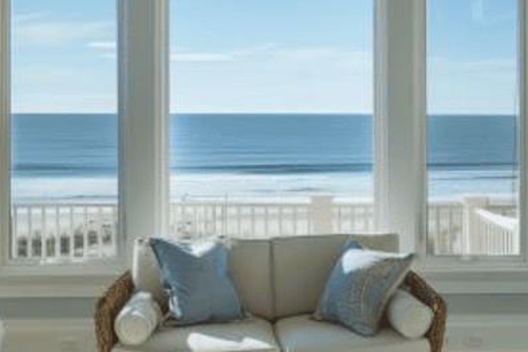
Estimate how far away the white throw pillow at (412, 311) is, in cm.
411.3
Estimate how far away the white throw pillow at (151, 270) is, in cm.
458.6
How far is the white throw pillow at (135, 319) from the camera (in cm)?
402.3
